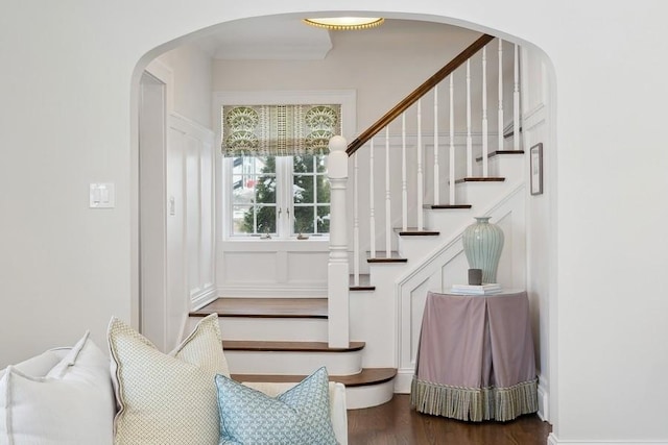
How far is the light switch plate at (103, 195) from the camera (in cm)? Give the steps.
Edge pixels: (89, 195), (114, 195)
Real size: about 12.1 cm
Size in the image = 114 - 89 = 25 px
Focal length: about 680 px
Depth = focal length * real size / size in the image = 680 * 12.1 / 25 = 329.1 cm
